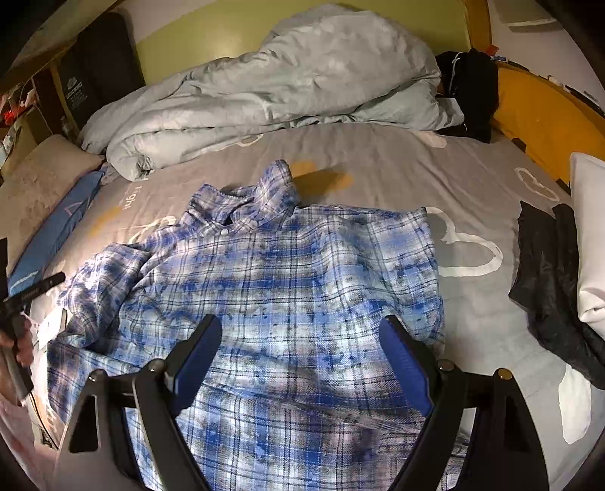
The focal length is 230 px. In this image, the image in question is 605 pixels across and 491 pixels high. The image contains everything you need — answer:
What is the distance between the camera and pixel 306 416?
0.475 feet

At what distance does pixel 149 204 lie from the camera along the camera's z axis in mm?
465

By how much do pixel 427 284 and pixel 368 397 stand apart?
0.116 meters

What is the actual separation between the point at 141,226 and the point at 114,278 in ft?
0.654

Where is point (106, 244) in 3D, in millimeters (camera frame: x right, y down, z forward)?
(-451, -23, 399)

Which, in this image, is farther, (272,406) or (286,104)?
(286,104)

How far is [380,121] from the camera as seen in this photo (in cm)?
48.5

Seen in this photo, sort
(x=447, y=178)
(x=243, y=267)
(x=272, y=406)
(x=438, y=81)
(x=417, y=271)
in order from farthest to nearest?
1. (x=438, y=81)
2. (x=447, y=178)
3. (x=243, y=267)
4. (x=417, y=271)
5. (x=272, y=406)

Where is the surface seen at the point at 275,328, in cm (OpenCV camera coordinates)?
(-2.3, 6.8, 20.8)

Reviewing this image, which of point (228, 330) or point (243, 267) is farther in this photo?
point (243, 267)

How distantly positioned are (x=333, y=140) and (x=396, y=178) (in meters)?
0.194

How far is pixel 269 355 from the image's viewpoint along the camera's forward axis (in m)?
0.190

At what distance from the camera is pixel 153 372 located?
64mm

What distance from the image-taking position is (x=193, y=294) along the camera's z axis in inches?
10.04

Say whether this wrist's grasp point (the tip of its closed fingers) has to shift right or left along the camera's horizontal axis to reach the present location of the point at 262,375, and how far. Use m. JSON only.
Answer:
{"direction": "left", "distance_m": 0.033}

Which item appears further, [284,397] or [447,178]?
[447,178]

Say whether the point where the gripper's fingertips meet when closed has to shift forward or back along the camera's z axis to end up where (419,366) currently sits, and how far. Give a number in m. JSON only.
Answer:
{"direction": "back", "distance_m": 0.058}

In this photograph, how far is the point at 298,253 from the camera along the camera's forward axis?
0.266 m

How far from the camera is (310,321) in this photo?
20.6 cm

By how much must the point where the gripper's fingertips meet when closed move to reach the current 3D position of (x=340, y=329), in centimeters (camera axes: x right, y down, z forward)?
(3.4, 2.9, 6.5)

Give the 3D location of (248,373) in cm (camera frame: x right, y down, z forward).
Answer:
(-4.4, 10.1, 17.5)

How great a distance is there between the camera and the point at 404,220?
255 mm

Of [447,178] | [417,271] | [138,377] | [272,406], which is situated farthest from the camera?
[447,178]

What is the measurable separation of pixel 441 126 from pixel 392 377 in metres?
0.559

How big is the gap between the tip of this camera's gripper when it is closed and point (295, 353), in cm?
7.5

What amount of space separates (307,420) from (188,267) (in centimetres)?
23.6

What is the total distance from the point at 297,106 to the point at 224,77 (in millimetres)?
275
